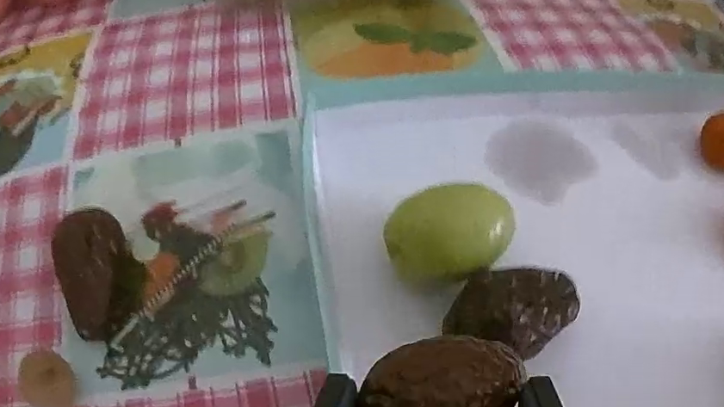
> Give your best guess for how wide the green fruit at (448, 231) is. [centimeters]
3.5 cm
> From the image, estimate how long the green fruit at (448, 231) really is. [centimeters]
5.0 cm
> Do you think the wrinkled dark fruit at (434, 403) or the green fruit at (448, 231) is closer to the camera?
The wrinkled dark fruit
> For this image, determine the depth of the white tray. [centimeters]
21.3 cm
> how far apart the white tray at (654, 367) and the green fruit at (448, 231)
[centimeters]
11.1 cm
